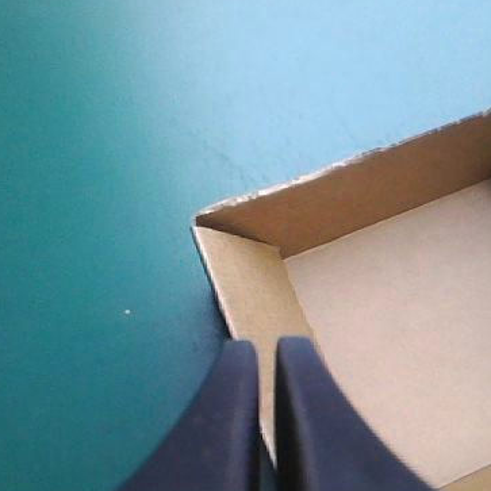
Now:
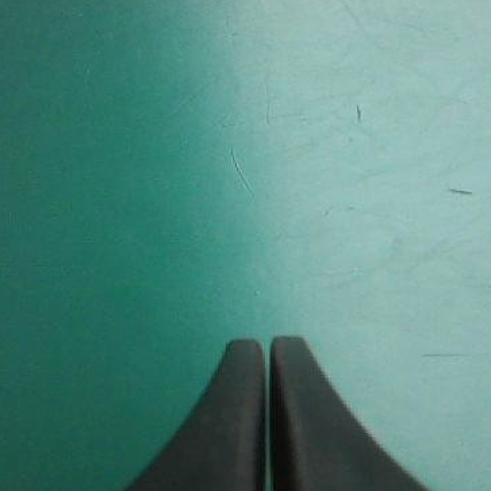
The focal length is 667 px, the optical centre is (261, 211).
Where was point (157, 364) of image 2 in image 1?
out of view
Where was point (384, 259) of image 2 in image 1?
out of view
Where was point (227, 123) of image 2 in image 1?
out of view
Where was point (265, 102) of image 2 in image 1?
out of view
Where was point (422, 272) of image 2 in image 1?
out of view
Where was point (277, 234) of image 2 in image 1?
out of view
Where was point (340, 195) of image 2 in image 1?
out of view
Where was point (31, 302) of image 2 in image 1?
out of view
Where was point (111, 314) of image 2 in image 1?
out of view
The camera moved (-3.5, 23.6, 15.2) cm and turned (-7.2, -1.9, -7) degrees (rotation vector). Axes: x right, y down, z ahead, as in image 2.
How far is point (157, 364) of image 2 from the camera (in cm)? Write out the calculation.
Same point in image 1: out of view, so can't triangulate
Estimated depth: about 24.3 cm
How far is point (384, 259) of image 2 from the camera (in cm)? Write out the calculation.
Same point in image 1: out of view, so can't triangulate
Estimated depth: about 24.9 cm
